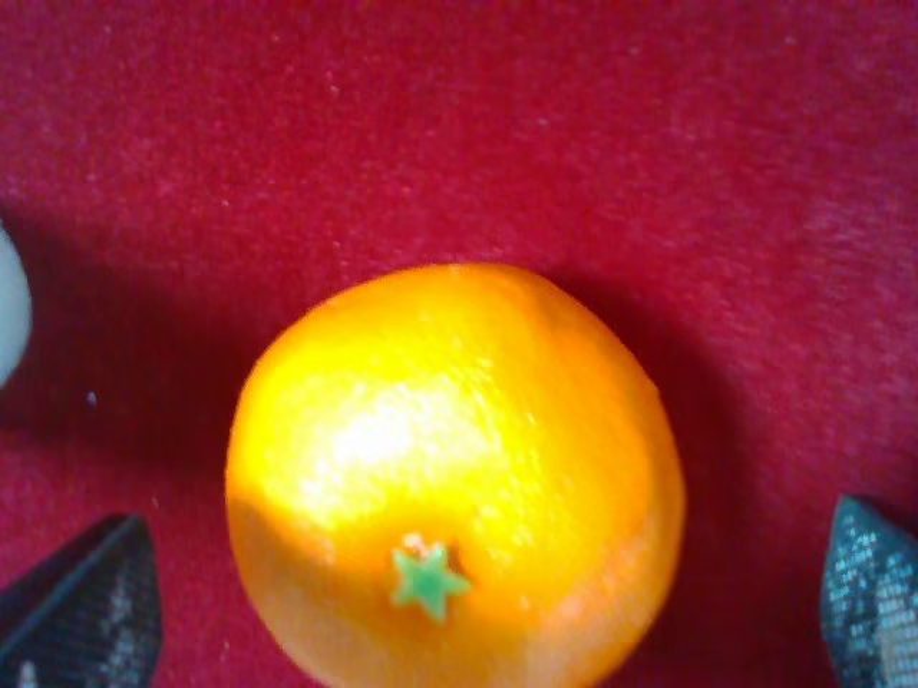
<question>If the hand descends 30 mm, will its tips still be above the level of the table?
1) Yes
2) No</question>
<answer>1</answer>
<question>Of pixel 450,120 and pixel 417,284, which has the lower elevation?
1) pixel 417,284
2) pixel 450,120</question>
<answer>2</answer>
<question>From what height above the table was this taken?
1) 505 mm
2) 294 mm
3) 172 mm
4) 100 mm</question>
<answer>3</answer>
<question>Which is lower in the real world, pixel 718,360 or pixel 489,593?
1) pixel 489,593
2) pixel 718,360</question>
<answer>2</answer>
